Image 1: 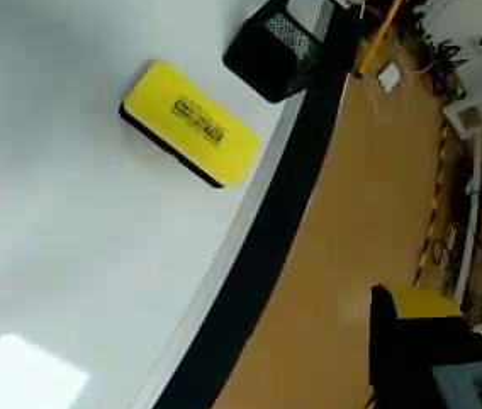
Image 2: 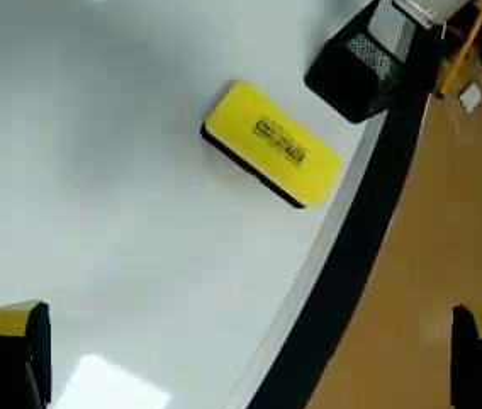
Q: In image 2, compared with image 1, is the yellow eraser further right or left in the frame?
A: right
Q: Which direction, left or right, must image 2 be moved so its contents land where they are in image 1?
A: left
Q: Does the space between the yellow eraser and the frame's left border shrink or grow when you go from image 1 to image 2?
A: grow
